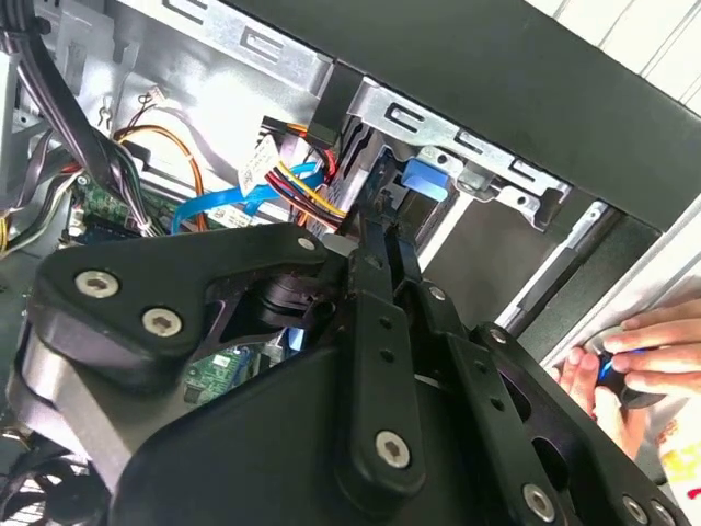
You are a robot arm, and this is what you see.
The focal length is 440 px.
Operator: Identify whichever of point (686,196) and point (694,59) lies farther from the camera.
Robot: Point (694,59) is further.
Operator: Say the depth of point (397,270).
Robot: Point (397,270) sits about 13.7 cm away.
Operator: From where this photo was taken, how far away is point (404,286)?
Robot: Its depth is about 13.2 cm.
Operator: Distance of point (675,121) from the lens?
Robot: Roughly 13.4 cm from the viewpoint.
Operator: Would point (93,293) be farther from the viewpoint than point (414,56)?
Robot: nope
